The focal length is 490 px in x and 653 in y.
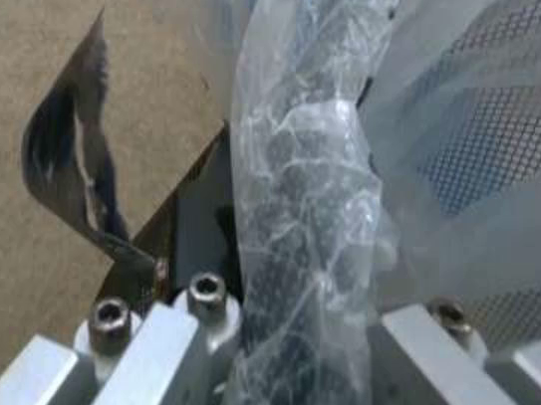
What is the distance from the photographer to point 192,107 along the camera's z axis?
50.2 cm

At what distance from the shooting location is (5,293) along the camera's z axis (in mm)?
357

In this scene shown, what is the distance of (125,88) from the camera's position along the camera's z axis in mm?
476

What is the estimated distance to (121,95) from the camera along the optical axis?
0.472m

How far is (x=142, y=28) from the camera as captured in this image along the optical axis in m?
0.513

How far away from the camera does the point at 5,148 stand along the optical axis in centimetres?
39.8

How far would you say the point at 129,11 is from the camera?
512mm

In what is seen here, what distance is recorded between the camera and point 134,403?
0.074m

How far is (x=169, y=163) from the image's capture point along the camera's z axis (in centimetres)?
46.8
